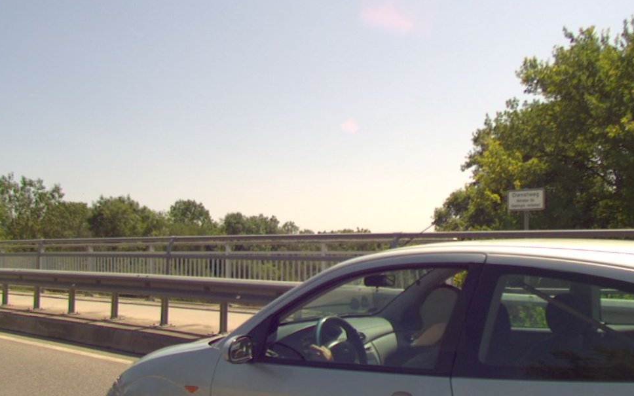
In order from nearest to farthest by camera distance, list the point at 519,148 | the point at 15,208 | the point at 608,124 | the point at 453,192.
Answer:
the point at 608,124 < the point at 519,148 < the point at 453,192 < the point at 15,208

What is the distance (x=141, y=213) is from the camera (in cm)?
7053

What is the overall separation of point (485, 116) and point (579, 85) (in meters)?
5.37

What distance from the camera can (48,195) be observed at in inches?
2313

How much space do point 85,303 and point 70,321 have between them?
3.71 metres

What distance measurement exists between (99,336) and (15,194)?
51.3m

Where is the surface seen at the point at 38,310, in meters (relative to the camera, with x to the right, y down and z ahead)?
(-5.13, 2.03, 11.82)

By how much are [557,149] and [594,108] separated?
4.66m

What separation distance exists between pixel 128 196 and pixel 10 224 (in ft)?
51.0

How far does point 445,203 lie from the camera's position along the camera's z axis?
35644 millimetres

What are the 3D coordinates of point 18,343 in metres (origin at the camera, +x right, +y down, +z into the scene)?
(-4.44, 2.11, 9.49)

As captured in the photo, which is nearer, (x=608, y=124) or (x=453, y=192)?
(x=608, y=124)

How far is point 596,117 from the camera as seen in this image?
23313 millimetres

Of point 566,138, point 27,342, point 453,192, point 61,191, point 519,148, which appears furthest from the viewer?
point 61,191

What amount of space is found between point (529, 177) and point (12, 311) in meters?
15.8

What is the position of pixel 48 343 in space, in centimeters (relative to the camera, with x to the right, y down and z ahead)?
(-397, 210, 944)

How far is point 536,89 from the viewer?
23813 mm

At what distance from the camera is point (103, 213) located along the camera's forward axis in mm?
68036

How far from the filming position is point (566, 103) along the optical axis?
85.6ft

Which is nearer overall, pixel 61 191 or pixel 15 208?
pixel 15 208

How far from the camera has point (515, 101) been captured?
972 inches

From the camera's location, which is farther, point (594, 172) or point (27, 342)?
point (594, 172)

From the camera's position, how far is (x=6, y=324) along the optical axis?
1113 cm
